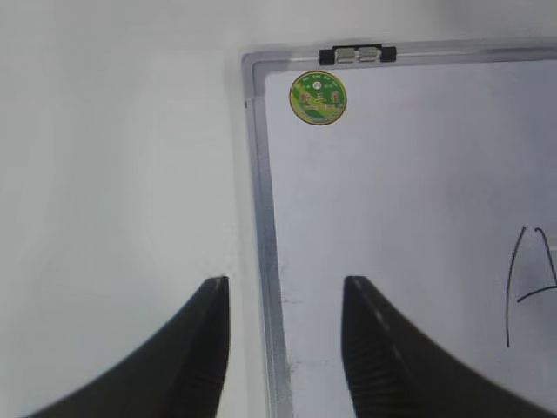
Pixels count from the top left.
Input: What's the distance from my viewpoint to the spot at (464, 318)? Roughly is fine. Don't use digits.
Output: thirty-seven centimetres
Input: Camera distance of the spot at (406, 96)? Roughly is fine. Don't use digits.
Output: forty-one centimetres
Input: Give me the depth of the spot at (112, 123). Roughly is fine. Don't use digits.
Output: thirty-eight centimetres
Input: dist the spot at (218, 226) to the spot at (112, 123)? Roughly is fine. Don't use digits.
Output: thirteen centimetres
